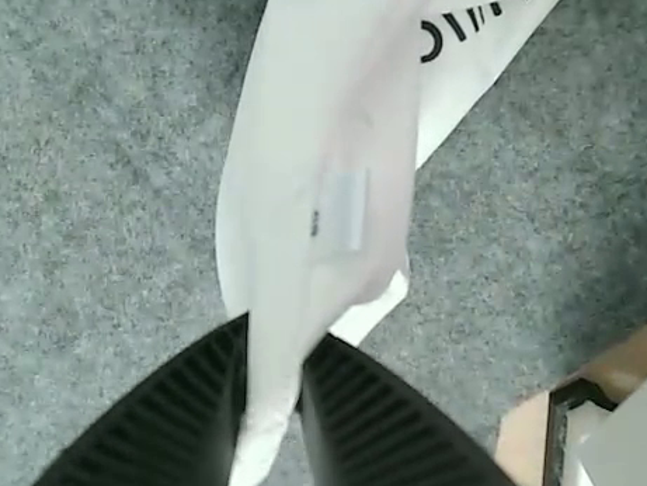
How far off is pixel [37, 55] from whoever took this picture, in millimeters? I'd say 183 mm.
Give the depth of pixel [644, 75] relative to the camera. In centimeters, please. Estimated at 18.9 cm.
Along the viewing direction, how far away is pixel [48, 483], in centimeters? Looks like 8.3 cm.
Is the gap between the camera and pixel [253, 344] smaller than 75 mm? Nope
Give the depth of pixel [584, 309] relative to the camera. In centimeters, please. 21.8 cm.
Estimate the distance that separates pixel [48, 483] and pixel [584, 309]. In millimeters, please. Just about 184 mm.
